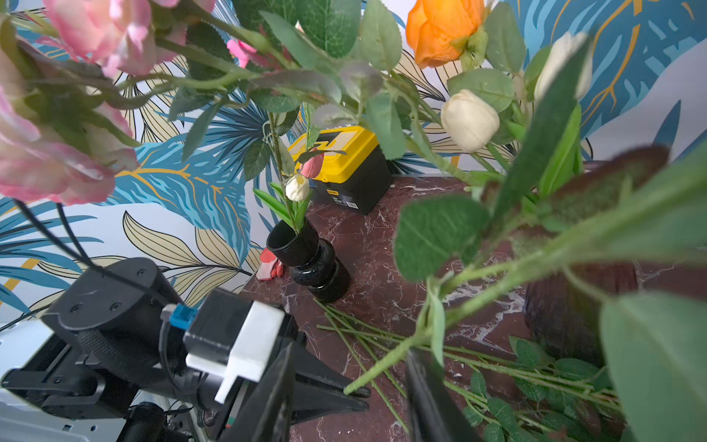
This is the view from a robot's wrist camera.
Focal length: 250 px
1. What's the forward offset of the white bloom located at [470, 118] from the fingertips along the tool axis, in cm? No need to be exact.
14
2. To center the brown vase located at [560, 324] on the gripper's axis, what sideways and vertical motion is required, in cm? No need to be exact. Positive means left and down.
-25, 15
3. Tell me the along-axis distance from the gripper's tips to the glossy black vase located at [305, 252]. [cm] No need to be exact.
33
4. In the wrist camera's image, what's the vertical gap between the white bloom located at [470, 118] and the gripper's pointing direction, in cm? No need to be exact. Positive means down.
-7
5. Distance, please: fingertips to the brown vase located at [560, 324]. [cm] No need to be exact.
33
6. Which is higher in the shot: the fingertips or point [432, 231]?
point [432, 231]
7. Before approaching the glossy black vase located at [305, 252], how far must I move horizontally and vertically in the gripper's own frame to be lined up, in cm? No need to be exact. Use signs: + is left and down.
8, 18
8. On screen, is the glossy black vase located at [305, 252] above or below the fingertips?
above
